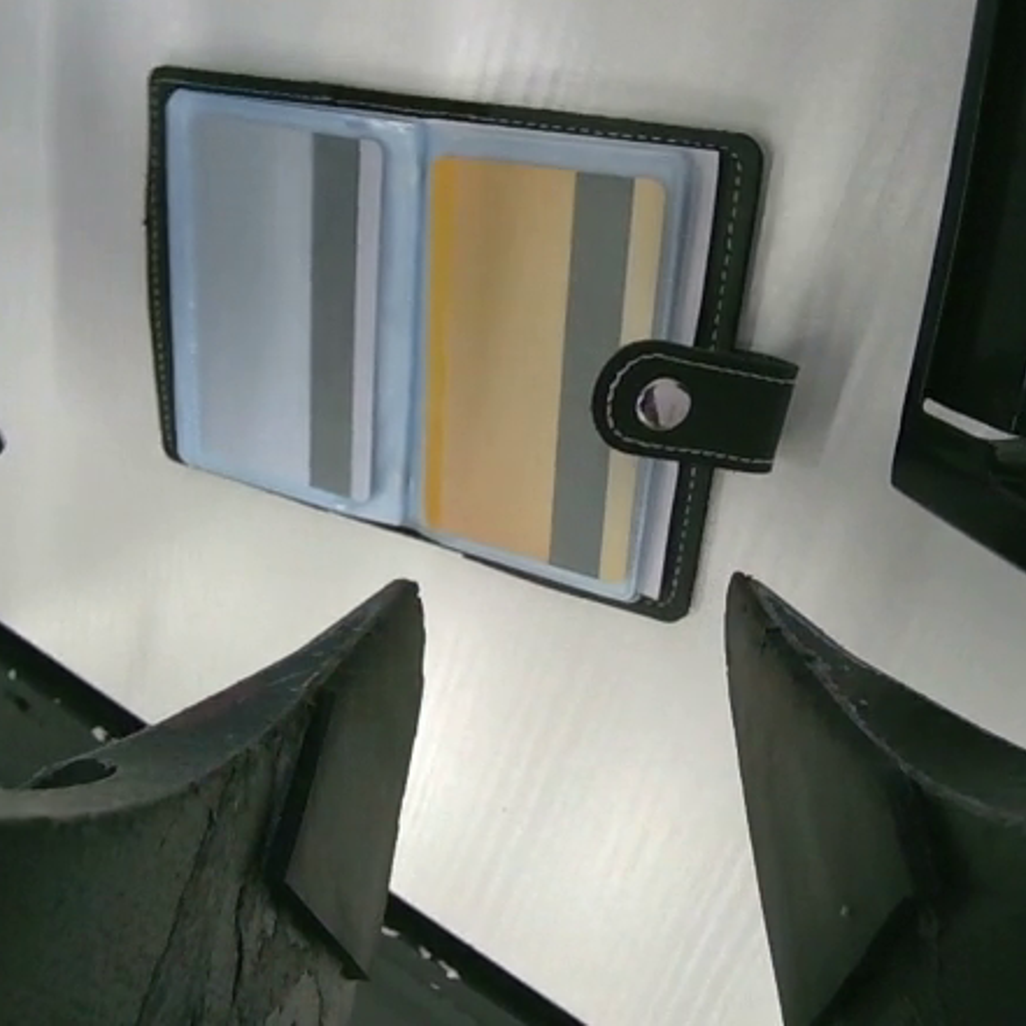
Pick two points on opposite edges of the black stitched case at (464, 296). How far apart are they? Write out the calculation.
True size ≈ 9.8 cm
Endpoints: (435, 540), (487, 106)
Size in the image = √((487 − 435)² + (540 − 106)²) = 437 px
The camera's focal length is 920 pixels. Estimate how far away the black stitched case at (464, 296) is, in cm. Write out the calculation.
Depth = focal length × true size / size in the image = 920 × 9.8 / 437 = 20.6 cm
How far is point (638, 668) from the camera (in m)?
0.216
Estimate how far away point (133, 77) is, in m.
0.231
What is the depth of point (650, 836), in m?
0.229
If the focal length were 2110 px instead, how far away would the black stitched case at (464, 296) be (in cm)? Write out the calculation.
Depth = focal length × true size / size in the image = 2110 × 9.8 / 437 = 47.3 cm
